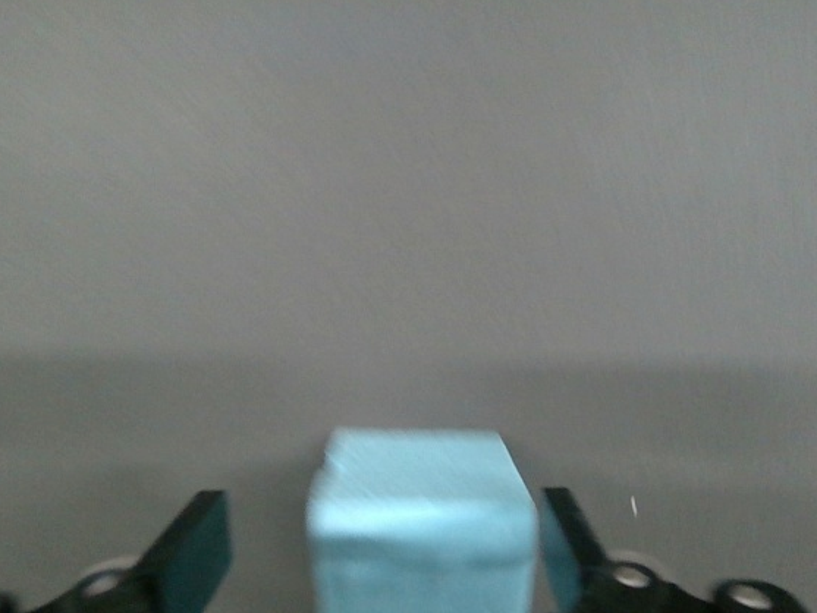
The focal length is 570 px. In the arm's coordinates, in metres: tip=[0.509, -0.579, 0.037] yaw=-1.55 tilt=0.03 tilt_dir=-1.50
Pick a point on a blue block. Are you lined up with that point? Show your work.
Blue block: at (415, 544)
Spot straight below the gripper: (386, 529)
Gap right in the picture ≈ 0.008 m
Gap up in the picture ≈ -0.002 m
Picture right, in the arm's axes = (cos(yaw), sin(yaw)) = (cos(-1.55), sin(-1.55)) = (0.021, -1.000)
Picture up, in the arm's axes = (-sin(yaw), cos(yaw)) = (1.000, 0.021)
Move = gap right × picture right + gap up × picture up = 0.008 × (0.021, -1.000) + (-0.002) × (1.000, 0.021) = (-0.002, -0.008) m
New position = tip + move = (0.509, -0.579) + (-0.002, -0.008) = (0.507, -0.587) m
Length of the move = √((-0.002)² + (-0.008)²) = 0.008 m
Lined up (within 0.02 m)? 0.008 < 0.02, so yes
